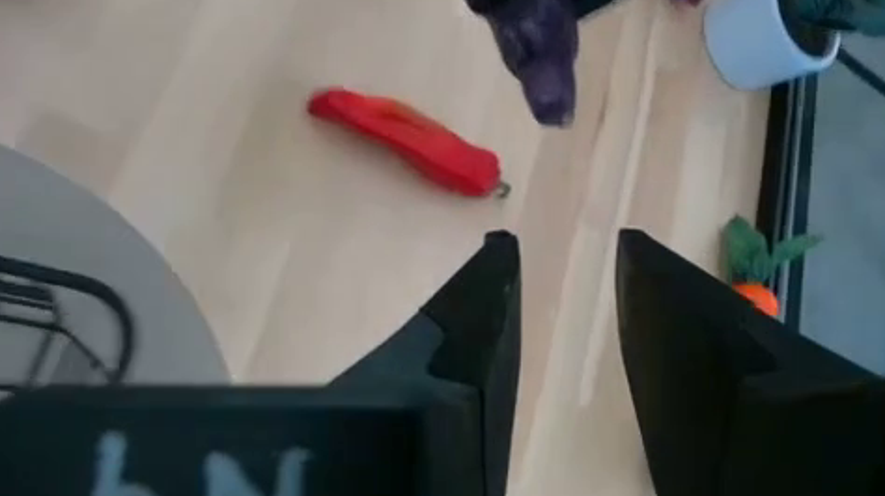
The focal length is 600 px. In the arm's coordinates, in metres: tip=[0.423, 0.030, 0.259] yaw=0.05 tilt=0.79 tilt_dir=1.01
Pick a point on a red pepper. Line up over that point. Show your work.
Red pepper: at (409, 142)
Spot straight below the gripper: (268, 314)
Gap right in the image ≈ 0.067 m
Gap up in the image ≈ 0.101 m
Image right, in the arm's axes = (cos(yaw), sin(yaw)) = (cos(0.05), sin(0.05)) = (0.999, 0.050)
Image up, in the arm's axes = (-sin(yaw), cos(yaw)) = (-0.050, 0.999)
Move = gap right · image right + gap up · image up = 0.067 · (0.999, 0.050) + 0.101 · (-0.050, 0.999) = (0.062, 0.104) m
New position = tip + move = (0.423, 0.030) + (0.062, 0.104) = (0.485, 0.134) m
Distance to move = √(0.062² + 0.104²) = 0.121 m
Already lined up (within 0.02 m)? 0.121 ≥ 0.02, so no
